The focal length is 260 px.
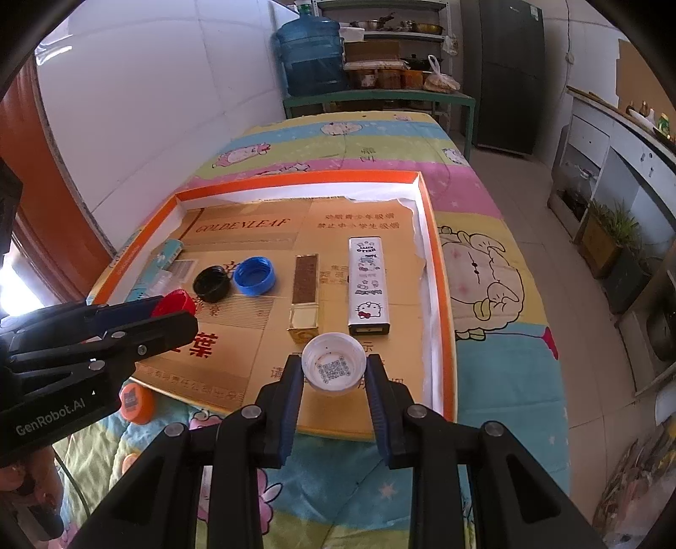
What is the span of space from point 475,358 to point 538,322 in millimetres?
66

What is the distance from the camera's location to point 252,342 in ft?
0.54

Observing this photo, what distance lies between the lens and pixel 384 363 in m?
0.15

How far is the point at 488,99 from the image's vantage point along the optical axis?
1255mm

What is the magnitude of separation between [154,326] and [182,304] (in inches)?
1.38

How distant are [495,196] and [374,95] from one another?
849 millimetres

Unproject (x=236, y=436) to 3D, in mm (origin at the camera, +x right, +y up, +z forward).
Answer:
(-29, -42, 65)

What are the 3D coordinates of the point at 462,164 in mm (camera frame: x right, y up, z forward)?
(183, 188, 307)

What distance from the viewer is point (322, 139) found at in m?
0.41

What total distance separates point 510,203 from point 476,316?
138.6 cm

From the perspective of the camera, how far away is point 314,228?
231 mm

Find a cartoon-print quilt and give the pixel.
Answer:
(507, 270)

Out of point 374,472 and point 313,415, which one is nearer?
point 374,472

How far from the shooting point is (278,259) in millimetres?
209

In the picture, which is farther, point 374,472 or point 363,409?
point 363,409

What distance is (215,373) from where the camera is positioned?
153mm

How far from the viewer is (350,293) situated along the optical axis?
16.6 cm

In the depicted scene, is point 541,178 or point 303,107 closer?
point 303,107

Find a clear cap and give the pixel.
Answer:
(334, 368)

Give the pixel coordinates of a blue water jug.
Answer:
(313, 55)

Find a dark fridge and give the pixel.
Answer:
(511, 72)
